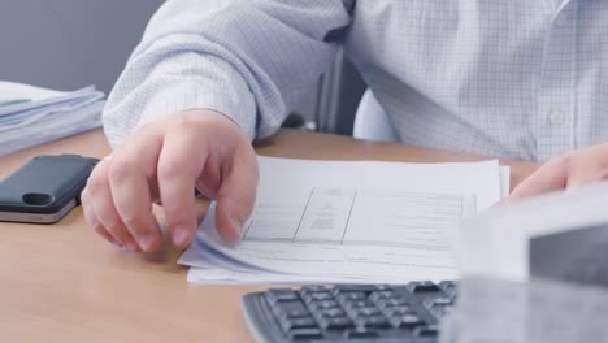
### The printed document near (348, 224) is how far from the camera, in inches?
34.0 in

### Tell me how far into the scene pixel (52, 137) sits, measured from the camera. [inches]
44.2 in

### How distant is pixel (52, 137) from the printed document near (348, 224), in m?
0.359 m

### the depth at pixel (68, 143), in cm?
111.3 cm

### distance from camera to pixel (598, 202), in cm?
55.4 cm

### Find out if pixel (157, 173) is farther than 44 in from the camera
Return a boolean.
false

